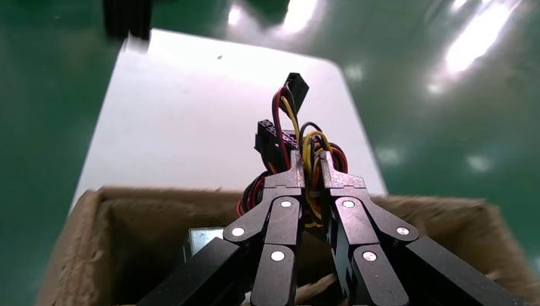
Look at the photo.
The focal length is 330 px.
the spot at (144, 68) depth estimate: 29 in
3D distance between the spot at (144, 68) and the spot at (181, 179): 11 in
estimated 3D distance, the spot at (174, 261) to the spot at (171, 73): 20 in
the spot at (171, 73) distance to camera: 29 in
